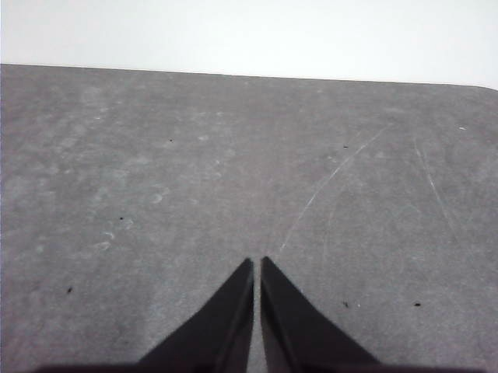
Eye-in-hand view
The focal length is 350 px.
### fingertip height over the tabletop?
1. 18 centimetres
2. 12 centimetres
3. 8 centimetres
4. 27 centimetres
2

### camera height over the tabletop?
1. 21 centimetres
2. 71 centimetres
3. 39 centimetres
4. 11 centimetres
1

